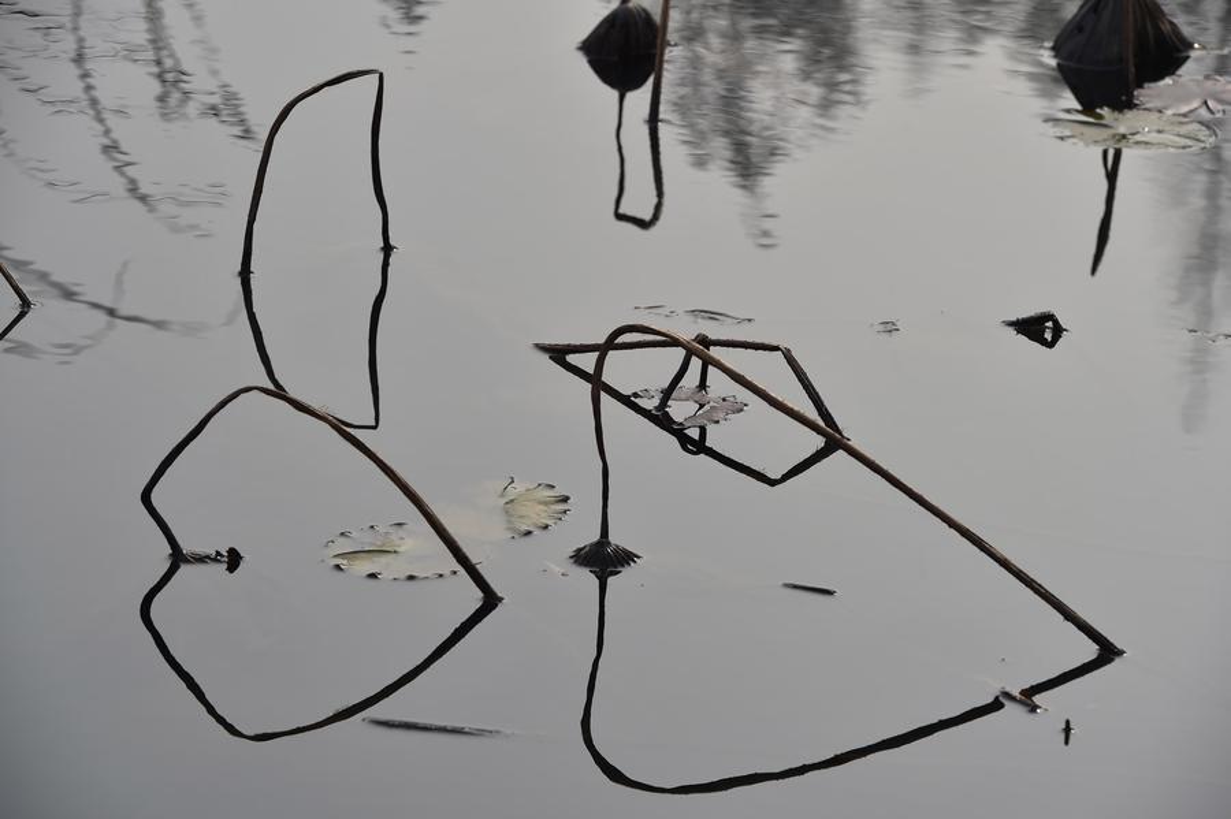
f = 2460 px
Of the two, the dried lotus leaf located at x=390, y=553 and the spot at x=699, y=208, which is closest to the camera? Tell me briefly.
=> The dried lotus leaf located at x=390, y=553 is in front.
How do the spot at x=1146, y=659 and the spot at x=1081, y=300 compare, which is closer to the camera? Tell me briefly.
=> That's the spot at x=1146, y=659.
Could you estimate how far the spot at x=602, y=412 is from the camera (cm)? No need to be exact. Tell me briefly.
=> Estimated at 321cm.
Give me the direct distance from the spot at x=699, y=208 to the dried lotus leaf located at x=390, y=553. I need it in cm. No need to be exact. Tell me briefly.
=> Estimated: 140cm.
